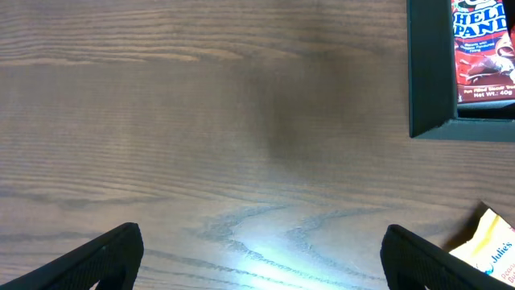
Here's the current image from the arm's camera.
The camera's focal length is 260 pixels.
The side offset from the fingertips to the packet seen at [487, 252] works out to 21.8 centimetres to the right.
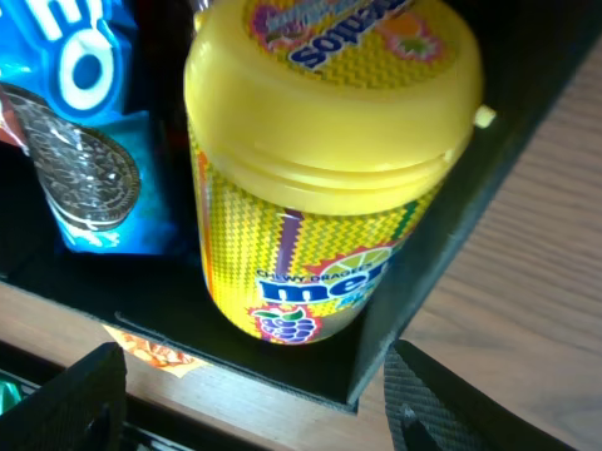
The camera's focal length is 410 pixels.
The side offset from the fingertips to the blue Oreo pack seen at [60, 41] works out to 4.1 centimetres to the left.
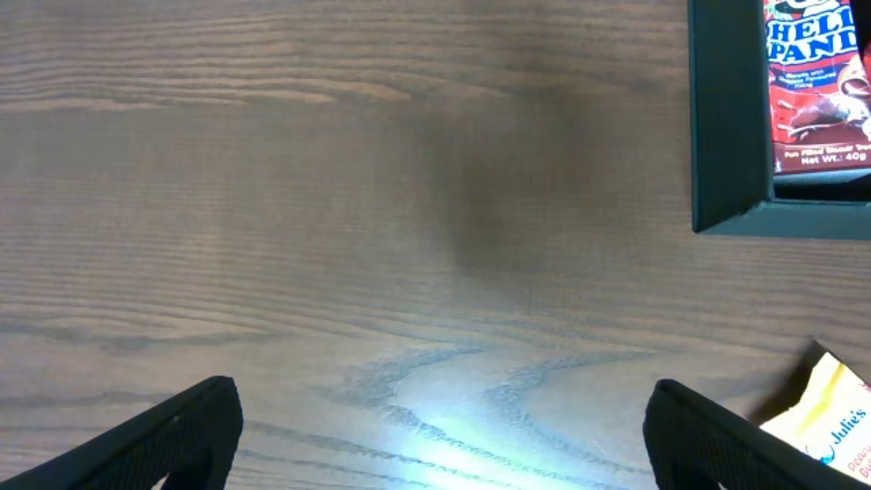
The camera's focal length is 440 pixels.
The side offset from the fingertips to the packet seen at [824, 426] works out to 21.8 centimetres to the right.
